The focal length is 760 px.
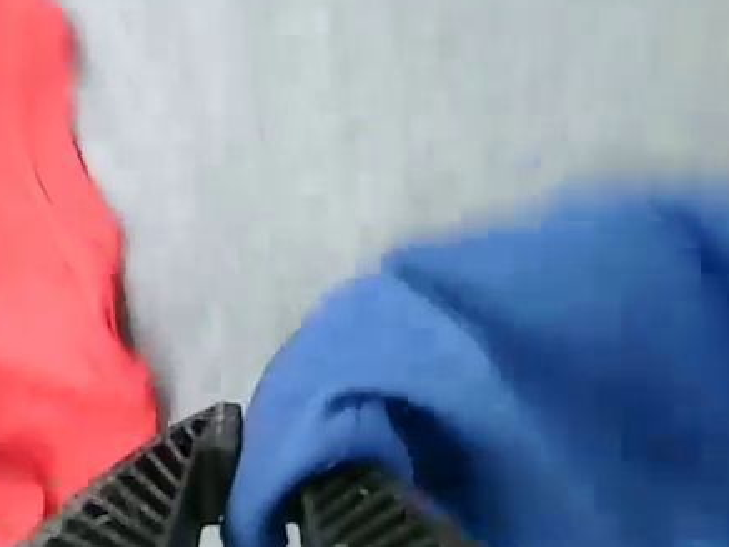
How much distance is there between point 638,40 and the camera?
34.0 cm

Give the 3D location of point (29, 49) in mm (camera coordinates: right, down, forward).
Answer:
(-163, -110, 359)

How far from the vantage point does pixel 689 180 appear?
32.2 cm

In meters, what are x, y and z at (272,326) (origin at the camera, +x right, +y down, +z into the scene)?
(-0.038, 0.022, 0.312)

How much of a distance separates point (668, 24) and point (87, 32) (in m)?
0.26

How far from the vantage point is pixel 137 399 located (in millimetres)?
294

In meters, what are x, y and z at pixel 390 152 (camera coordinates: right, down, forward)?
(0.011, -0.052, 0.332)

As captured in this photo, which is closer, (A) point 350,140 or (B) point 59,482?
(B) point 59,482

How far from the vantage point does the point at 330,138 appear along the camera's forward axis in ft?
1.10

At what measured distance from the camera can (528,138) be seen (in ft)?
1.08

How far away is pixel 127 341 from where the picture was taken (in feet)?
1.03

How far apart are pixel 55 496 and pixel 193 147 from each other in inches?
6.31

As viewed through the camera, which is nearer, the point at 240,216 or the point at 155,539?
the point at 155,539

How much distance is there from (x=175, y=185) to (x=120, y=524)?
258 millimetres

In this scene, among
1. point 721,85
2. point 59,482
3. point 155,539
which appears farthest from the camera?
point 721,85

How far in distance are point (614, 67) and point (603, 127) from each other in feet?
0.09

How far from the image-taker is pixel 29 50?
35.9 centimetres

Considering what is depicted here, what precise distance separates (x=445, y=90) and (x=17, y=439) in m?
0.23

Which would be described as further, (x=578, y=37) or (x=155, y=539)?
(x=578, y=37)

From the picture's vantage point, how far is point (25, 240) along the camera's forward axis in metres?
0.33

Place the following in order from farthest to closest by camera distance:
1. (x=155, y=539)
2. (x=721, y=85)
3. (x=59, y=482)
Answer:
(x=721, y=85)
(x=59, y=482)
(x=155, y=539)

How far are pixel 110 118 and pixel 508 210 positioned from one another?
18.4cm

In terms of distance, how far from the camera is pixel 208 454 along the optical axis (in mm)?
112
